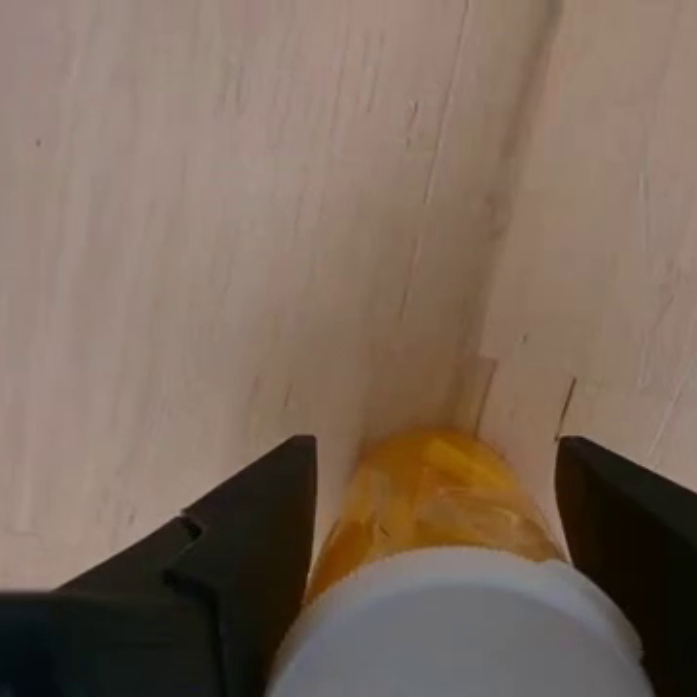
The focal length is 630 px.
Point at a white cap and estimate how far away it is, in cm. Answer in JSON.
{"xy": [452, 620], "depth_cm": 6.8}
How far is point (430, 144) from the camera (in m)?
0.122
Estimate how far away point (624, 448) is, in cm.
13.0
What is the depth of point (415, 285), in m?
0.126
